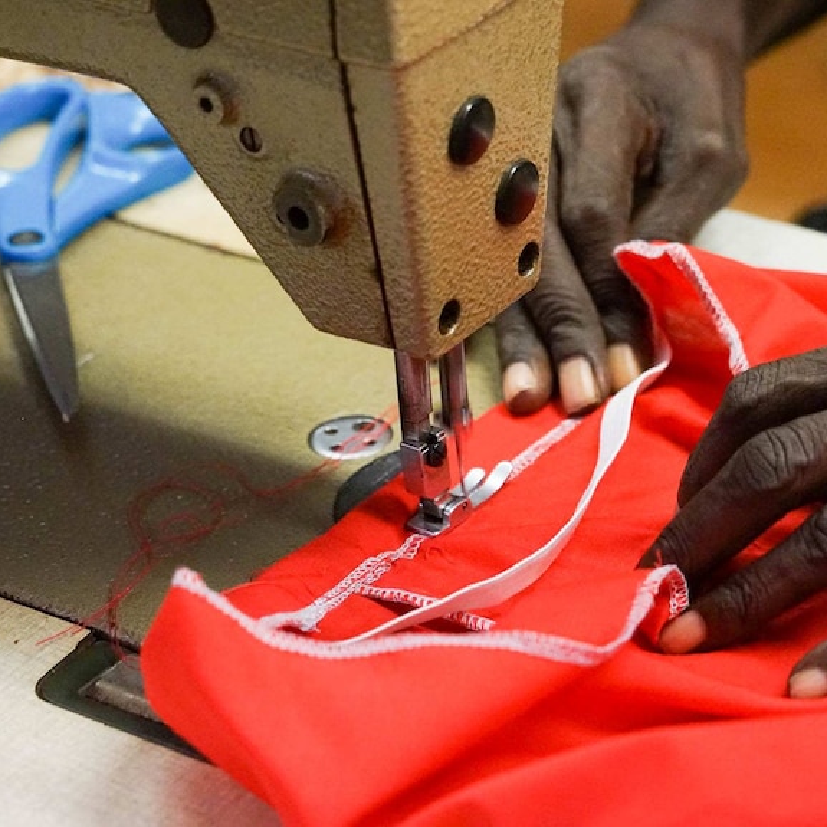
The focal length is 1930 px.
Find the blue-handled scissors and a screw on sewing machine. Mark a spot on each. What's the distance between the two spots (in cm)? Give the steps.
Blue-handled scissors: at (64, 213), depth ≈ 87.1 cm
Screw on sewing machine: at (304, 207), depth ≈ 59.9 cm
Gap in the image plane ≈ 14.6 cm
Depth gap = 87.1 - 59.9 = 27.2 cm
Straight-line distance = √(gap in the image plane² + depth gap²) = √(14.6² + 27.2²) = 30.9 cm
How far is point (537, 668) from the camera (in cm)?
57.2
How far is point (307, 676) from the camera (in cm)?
57.0
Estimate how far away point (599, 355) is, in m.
0.768
